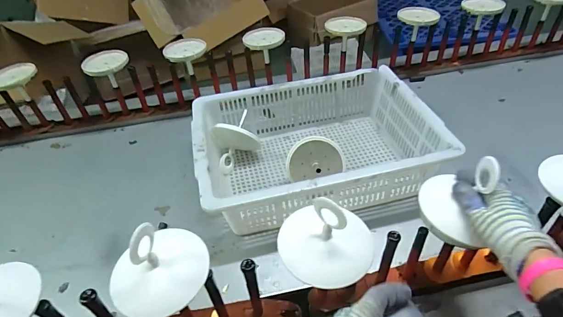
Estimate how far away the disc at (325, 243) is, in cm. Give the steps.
Opposite edges: (276, 243), (374, 243)
Actual size: about 12.4 cm
Apparent size = 374 - 276 = 98 px
Focal length: about 360 px
Depth = focal length * actual size / apparent size = 360 * 12.4 / 98 = 45.6 cm
